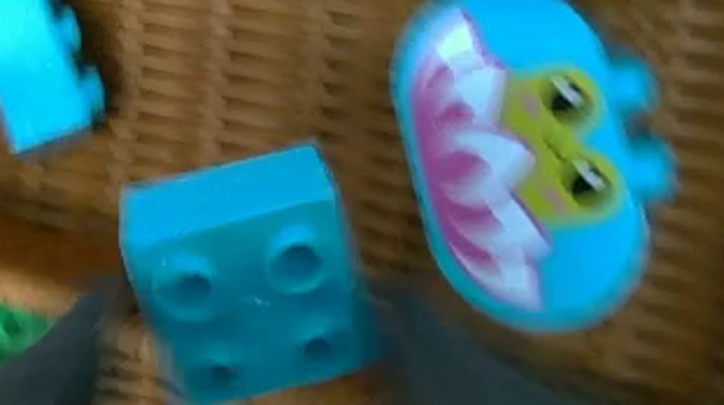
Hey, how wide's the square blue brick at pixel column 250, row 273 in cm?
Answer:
3.5 centimeters
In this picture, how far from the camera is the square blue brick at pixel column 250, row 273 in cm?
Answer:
14.2 centimeters
